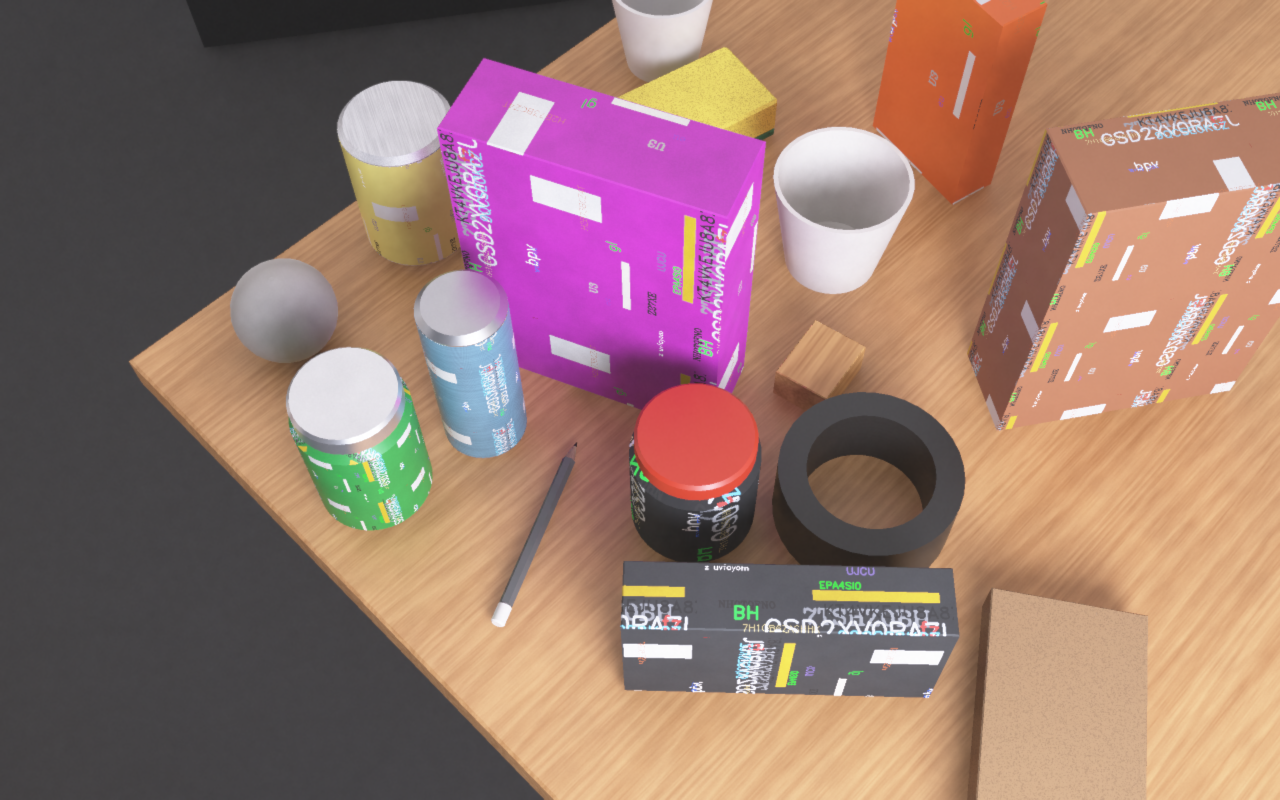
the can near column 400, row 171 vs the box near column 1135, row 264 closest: The box.
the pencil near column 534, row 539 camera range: 80.9cm.
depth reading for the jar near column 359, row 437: 73.4cm.
